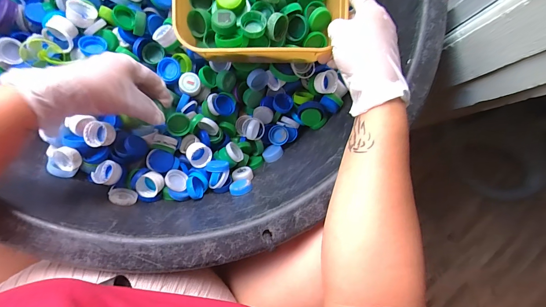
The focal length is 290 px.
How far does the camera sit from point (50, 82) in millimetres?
260

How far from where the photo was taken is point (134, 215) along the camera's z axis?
331mm

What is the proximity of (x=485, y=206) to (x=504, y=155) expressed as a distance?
0.162 m

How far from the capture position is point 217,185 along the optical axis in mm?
395

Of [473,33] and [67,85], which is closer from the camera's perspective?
[67,85]

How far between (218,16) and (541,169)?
0.983 m

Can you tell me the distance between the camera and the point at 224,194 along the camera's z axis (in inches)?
15.82

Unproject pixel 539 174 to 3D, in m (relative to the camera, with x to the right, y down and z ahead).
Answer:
(0.762, 0.060, 0.822)

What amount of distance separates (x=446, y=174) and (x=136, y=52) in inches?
35.43

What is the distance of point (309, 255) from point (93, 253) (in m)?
0.215

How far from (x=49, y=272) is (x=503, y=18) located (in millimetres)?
537

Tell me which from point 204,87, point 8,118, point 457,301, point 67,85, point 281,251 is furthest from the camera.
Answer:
point 457,301

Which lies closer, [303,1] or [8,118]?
[8,118]

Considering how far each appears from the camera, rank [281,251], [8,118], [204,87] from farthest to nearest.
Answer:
[204,87] → [281,251] → [8,118]

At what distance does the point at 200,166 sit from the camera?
40.4cm

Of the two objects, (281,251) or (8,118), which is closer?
(8,118)

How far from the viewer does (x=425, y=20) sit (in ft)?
1.131

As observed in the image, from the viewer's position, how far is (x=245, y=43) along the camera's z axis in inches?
13.59

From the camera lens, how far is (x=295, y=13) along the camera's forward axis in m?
0.356

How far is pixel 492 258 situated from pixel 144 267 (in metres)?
0.964

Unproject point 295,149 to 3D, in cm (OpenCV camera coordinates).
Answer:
(3.5, -0.6, 44.8)

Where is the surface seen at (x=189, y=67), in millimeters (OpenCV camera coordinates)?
(-120, -124, 412)

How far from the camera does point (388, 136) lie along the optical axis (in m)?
0.260
